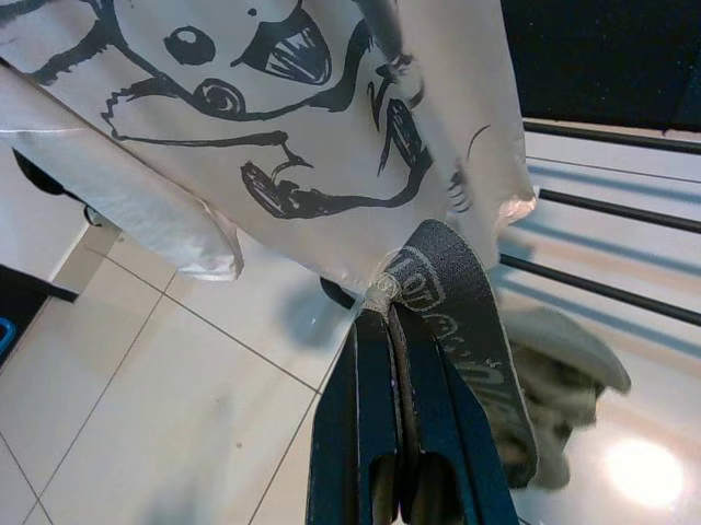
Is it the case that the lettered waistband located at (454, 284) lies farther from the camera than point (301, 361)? no
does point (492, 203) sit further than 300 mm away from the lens yes
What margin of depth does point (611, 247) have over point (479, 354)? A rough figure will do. about 562 mm
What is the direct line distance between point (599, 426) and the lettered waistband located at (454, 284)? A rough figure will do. about 626 mm
